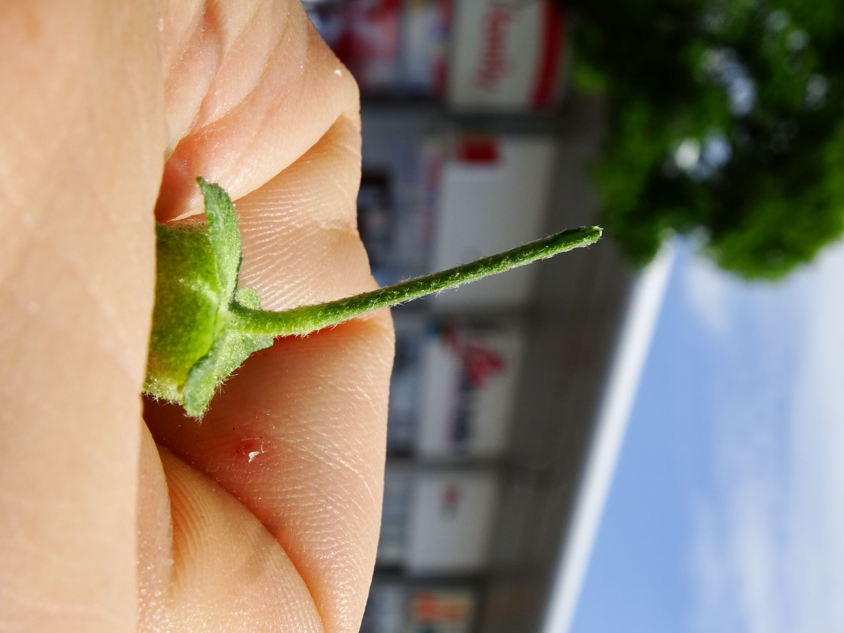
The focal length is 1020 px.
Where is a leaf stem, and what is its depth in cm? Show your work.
Location: (404, 290)
Edge pixels: (239, 330), (599, 234)
Apparent size = √((599 - 239)² + (330 - 234)²) = 373 px
Real size ≈ 2.7 cm
Distance from the camera = focal length × real size / apparent size = 1020 × 2.7 / 373 = 7.4 cm
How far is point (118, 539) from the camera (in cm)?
6.2
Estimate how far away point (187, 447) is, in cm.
9.1
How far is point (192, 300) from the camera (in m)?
0.075
